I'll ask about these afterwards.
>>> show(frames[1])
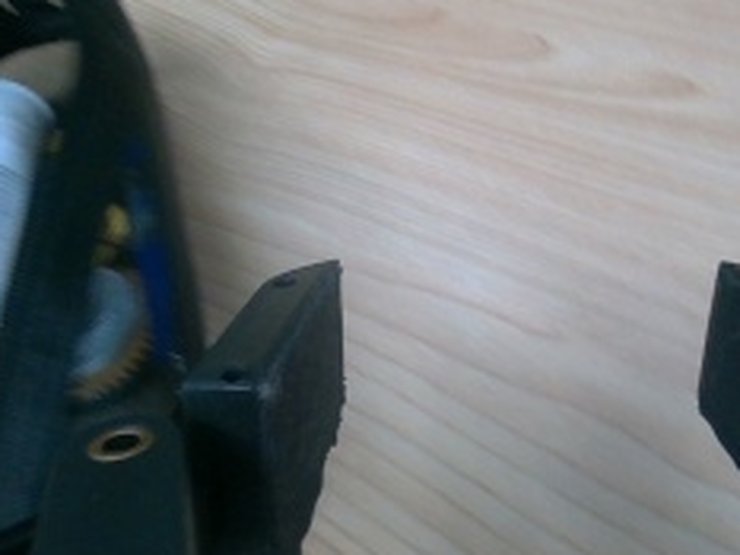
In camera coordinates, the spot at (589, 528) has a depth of 150 mm.
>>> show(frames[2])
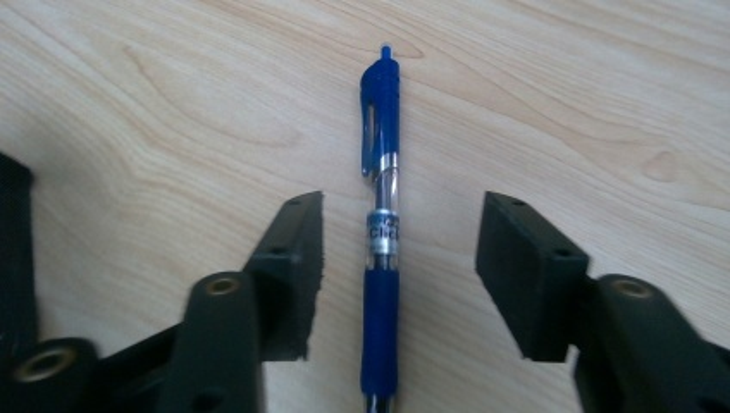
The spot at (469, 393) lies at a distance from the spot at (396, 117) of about 101 mm.
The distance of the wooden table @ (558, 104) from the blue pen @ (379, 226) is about 94 mm.
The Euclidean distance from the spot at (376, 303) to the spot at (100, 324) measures 97 mm.
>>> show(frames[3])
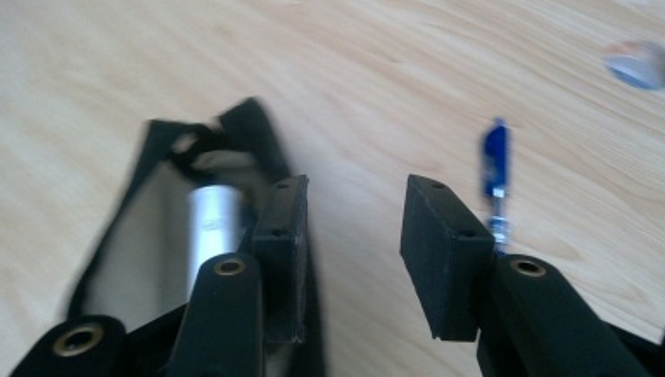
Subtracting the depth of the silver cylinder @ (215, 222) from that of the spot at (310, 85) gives 89 mm.
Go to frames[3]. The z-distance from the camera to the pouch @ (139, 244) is 194 mm.
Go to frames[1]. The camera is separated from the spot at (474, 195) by 202 mm.
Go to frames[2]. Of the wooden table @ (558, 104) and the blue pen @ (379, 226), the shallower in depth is the blue pen.
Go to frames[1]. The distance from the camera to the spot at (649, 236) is 182 mm.
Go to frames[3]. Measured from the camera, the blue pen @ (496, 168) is 235 mm away.
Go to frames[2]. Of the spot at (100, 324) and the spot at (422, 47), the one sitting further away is the spot at (422, 47).
